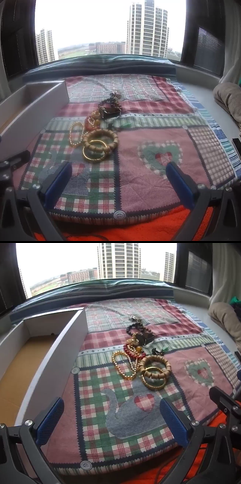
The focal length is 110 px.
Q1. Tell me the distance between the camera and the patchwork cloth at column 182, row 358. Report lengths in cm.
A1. About 32.9 centimeters from the camera.

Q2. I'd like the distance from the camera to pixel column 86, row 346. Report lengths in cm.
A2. Depth: 35.6 centimeters.

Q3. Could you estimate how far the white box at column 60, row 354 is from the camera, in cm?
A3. The depth is 22.6 centimeters.

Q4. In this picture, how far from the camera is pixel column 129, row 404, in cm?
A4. 23.6 centimeters.

